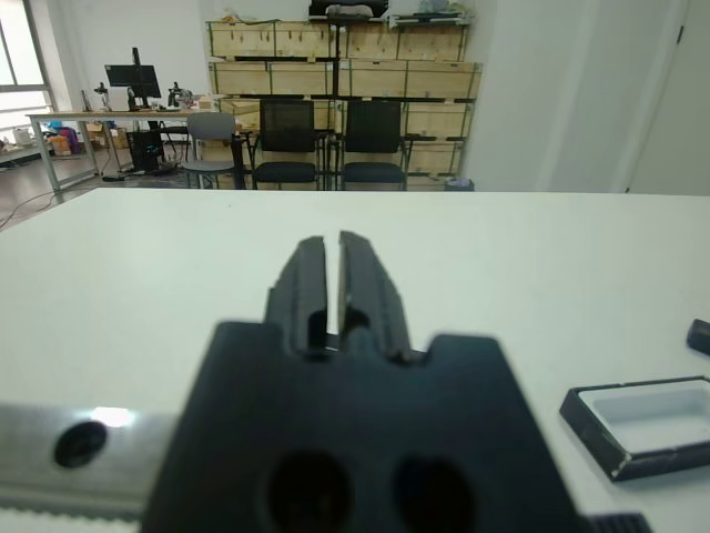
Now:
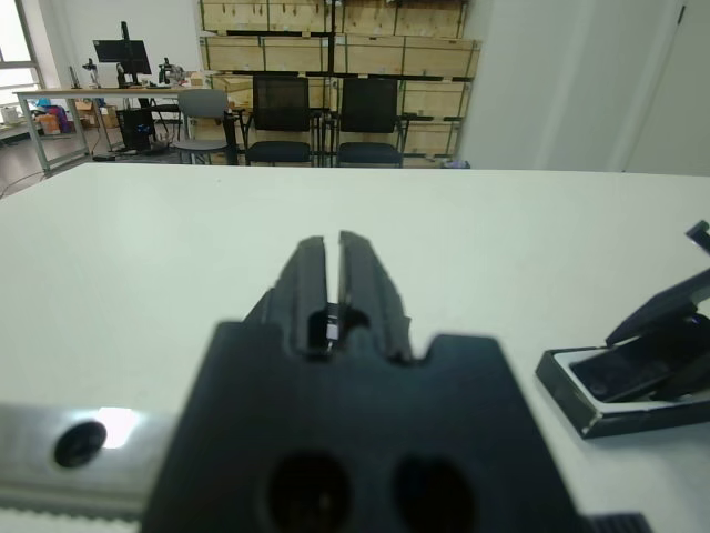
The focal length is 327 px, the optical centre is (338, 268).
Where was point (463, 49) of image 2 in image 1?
[464, 72]
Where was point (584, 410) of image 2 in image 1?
[612, 452]
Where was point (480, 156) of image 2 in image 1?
[484, 176]
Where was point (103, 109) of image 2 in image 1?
[113, 131]
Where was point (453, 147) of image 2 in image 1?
[456, 165]
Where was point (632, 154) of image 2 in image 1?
[636, 172]
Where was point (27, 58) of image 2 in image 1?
[39, 81]
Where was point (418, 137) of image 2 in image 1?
[422, 156]
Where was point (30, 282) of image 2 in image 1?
[44, 312]
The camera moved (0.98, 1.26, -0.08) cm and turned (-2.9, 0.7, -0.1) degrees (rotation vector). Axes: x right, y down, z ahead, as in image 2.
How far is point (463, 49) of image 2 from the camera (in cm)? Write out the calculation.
In image 1: (464, 72)
Lens distortion: small
With the camera's turn undone = (464, 72) rotated by (2.9, -0.7, 0.1) degrees = (464, 50)
Disparity in x = 464 − 463 = 1 px, too small to triangulate
Depth ≈ 267.6 cm
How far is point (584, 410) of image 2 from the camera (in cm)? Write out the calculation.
In image 1: (612, 452)
Lens distortion: too large to triangulate
Depth ≈ 18.4 cm
